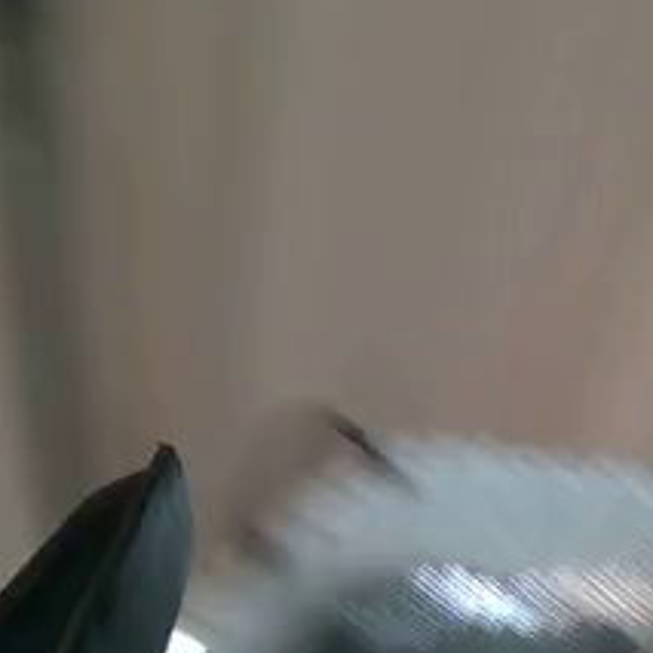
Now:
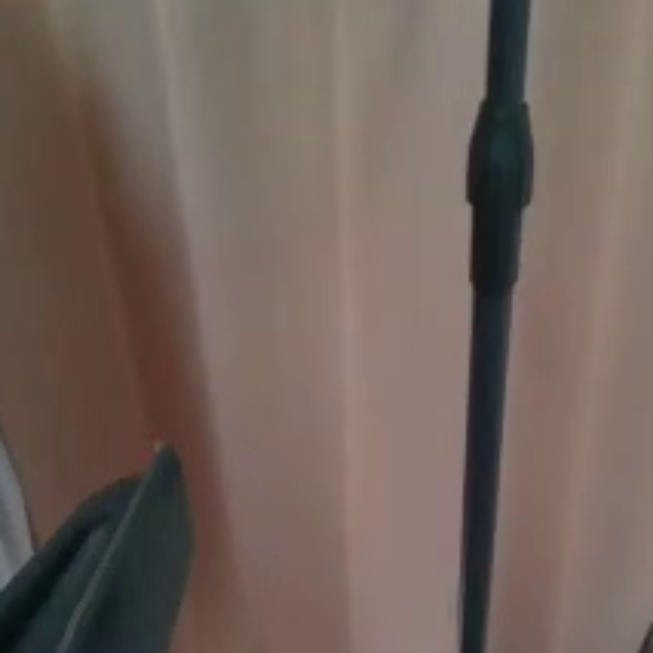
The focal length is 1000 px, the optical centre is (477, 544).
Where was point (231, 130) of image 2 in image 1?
out of view
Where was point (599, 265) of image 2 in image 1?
[182, 106]
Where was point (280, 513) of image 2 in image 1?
out of view
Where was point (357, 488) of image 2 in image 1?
out of view
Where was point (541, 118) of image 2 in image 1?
out of view
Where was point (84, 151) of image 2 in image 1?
out of view
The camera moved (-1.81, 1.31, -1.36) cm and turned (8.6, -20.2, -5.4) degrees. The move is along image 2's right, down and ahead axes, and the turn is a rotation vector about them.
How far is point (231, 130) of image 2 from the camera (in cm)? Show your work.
Match in image 1: out of view, so can't triangulate
Depth ≈ 67.3 cm
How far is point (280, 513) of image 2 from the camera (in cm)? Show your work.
Match in image 1: out of view, so can't triangulate
Depth ≈ 90.6 cm
